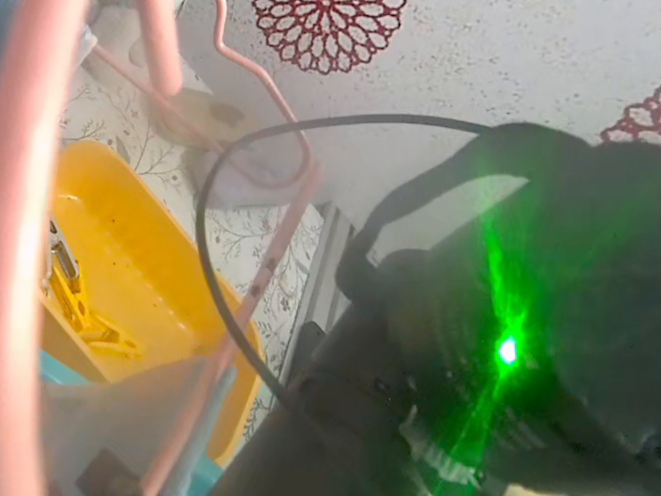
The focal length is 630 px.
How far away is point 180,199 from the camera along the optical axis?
63.9cm

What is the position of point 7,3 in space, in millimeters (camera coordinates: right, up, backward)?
(-139, 102, -245)

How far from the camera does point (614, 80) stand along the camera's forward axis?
0.77 m

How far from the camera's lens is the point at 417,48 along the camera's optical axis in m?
0.78

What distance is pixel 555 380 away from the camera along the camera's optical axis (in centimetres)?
14.9

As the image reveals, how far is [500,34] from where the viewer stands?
760 mm

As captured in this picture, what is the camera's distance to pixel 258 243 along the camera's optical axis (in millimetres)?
709

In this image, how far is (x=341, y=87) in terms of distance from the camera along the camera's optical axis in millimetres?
825

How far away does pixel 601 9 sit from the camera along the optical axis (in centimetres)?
73.5

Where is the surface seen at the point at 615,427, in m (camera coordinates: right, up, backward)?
(0.046, -0.028, -0.140)

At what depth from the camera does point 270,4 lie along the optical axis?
0.78m
